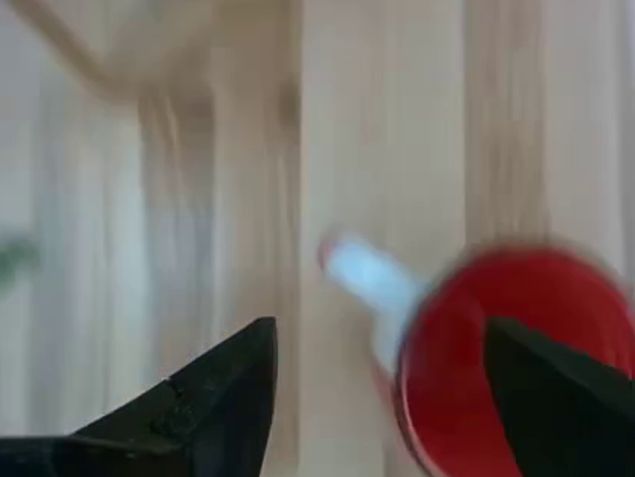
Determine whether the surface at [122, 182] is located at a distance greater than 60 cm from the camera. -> No
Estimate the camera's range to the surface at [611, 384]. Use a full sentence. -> By my estimate, the surface at [611, 384] is 7 cm from the camera.
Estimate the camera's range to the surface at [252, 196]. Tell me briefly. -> The depth of the surface at [252, 196] is 25 cm.
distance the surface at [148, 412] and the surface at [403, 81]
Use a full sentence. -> Between the surface at [148, 412] and the surface at [403, 81], the distance is 23 cm.
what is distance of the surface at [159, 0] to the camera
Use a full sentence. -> The camera sees the surface at [159, 0] at a depth of 25 cm.
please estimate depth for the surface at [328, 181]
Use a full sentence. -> The camera's distance to the surface at [328, 181] comes out to 25 cm.
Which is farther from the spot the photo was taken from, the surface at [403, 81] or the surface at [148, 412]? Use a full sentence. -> Measured from the camera, the farther of the surface at [403, 81] and the surface at [148, 412] is the surface at [403, 81].
